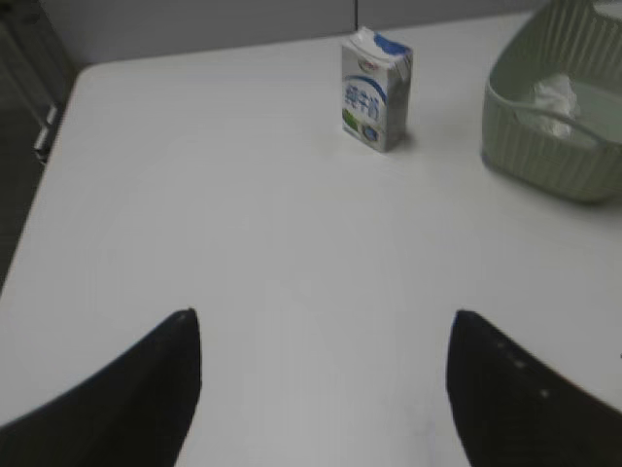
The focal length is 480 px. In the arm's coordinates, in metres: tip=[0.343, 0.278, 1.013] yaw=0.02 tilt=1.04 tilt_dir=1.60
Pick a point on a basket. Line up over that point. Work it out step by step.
Basket: at (544, 165)
Going straight down, the gripper lands: below the picture
Offset right in the picture ≈ 0.207 m
Offset up in the picture ≈ 0.263 m
Picture right, in the arm's axes = (cos(yaw), sin(yaw)) = (cos(0.02), sin(0.02)) = (1.000, 0.020)
Picture up, in the arm's axes = (-sin(yaw), cos(yaw)) = (-0.020, 1.000)
Move = offset right × picture right + offset up × picture up = 0.207 × (1.000, 0.020) + 0.263 × (-0.020, 1.000) = (0.202, 0.267) m
New position = tip + move = (0.343, 0.278) + (0.202, 0.267) = (0.545, 0.545) m
Length of the move = √(0.202² + 0.267²) = 0.335 m
Lined up already (within 0.02 m)? 0.335 ≥ 0.02, so no
